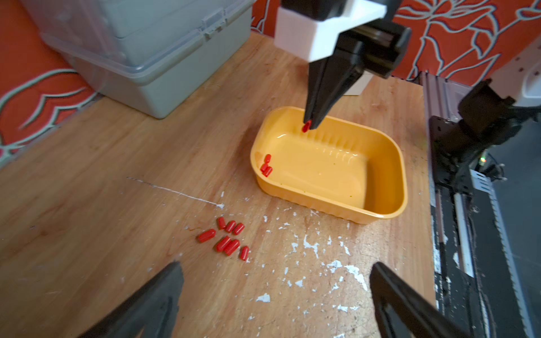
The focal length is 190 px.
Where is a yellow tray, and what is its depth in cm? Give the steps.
Position in the image: (339, 173)
Endpoints: (318, 210), (346, 121)
Span in pixels = √((346 - 318)² + (210 - 121)²) = 93 px
Physical span ≈ 16.8 cm
Depth = focal length × physical span / span in pixels = 190 × 16.8 / 93 = 34.3 cm
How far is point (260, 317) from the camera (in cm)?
24.3
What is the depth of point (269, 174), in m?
0.355
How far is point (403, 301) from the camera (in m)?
0.069
